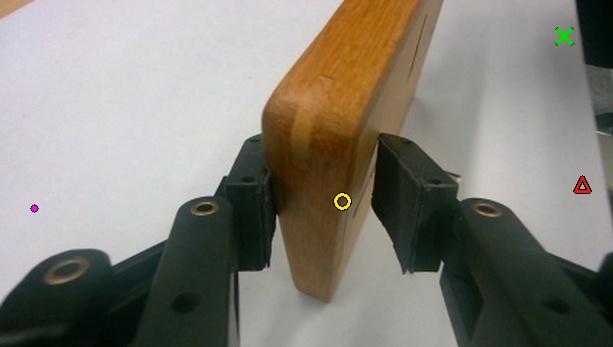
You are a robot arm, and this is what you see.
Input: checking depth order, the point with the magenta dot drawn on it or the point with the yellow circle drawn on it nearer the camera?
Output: The point with the yellow circle drawn on it
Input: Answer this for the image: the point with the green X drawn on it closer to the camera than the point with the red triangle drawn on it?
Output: No
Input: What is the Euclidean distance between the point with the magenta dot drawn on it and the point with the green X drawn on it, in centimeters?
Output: 45.2 centimeters
